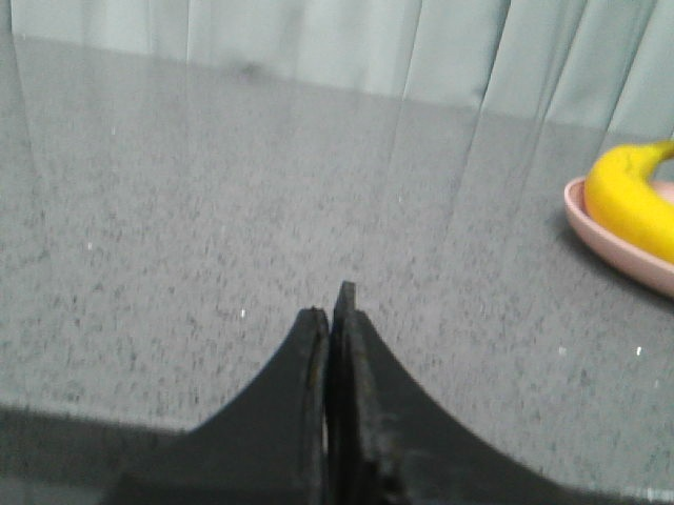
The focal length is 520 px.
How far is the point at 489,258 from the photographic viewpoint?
337 millimetres

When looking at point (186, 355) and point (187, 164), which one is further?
point (187, 164)

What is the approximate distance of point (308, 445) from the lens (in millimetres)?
69

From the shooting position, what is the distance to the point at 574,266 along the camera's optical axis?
0.34m

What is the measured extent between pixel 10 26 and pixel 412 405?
879 mm

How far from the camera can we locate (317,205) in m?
0.37

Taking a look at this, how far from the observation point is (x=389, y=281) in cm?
29.3

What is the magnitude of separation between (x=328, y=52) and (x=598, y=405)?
623mm

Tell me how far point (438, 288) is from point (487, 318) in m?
0.03

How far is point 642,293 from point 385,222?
16.8cm

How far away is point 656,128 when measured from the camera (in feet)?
2.52

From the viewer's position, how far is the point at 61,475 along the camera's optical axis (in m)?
0.19

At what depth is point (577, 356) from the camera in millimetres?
255

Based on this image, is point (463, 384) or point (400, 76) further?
point (400, 76)

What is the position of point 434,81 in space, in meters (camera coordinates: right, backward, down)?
(0.139, -0.746, -0.213)

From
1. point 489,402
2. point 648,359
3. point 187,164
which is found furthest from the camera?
point 187,164

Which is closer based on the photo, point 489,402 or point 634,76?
point 489,402

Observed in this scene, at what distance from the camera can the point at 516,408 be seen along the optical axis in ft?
0.71

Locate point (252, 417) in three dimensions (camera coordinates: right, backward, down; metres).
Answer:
(-0.012, -0.072, 0.026)

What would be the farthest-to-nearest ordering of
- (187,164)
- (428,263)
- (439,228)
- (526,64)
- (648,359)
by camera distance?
(526,64) → (187,164) → (439,228) → (428,263) → (648,359)

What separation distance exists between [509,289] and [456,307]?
1.77 inches

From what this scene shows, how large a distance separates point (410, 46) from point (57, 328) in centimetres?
62.6

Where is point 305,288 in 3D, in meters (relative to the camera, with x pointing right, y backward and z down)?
(-0.017, -0.274, 0.032)
